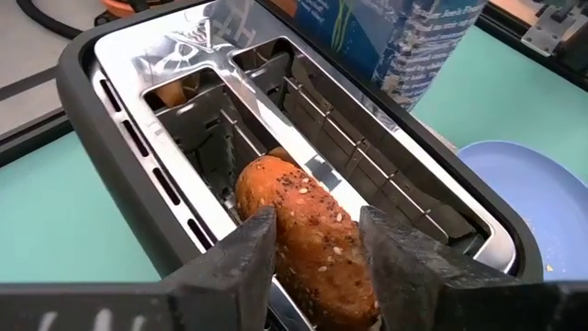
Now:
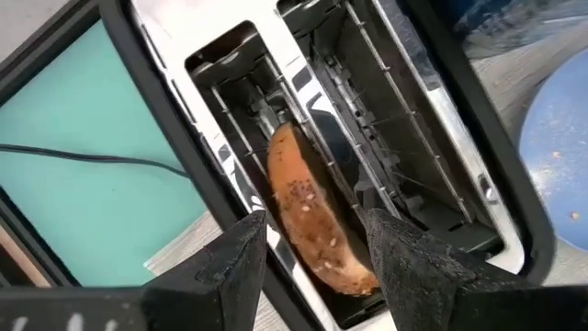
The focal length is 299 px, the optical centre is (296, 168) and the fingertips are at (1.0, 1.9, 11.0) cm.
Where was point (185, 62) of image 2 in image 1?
[144, 95]
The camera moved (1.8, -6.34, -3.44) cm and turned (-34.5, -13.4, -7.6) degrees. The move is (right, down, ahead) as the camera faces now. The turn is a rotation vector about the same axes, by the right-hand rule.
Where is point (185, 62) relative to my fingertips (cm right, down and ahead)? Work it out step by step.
Same point in image 1: (144, 95)
Lens distortion: small
Without the rotation = (144, 95) rotated by (34.5, 13.4, 7.6) degrees = (208, -168)
Shift in y = -168 − 62 = -230 px
Pixels from centre = -168 − 168 = -336 px
Depth = (focal length × move down − pixels from centre × move ahead) / shift = (299 × (-6.34) − (-336) × (-3.44)) / (-230) = (-1895.66 − 1155.84) / (-230) = -3051.5 / (-230) = 13.3 cm
Right of the camera = (x − centre x) × depth / focal length = (185 − 296) × 13.3 / 299 = -4.9 cm
Down from the camera = (y − centre y) × depth / focal length = (62 − 168) × 13.3 / 299 = -4.7 cm
Offset = (right, down, depth) − fingertips = (-4.9, -4.7, 13.3) − (1.0, 1.9, 11.0) = (-5.9, -6.6, 2.3) cm
Between the fingers? no
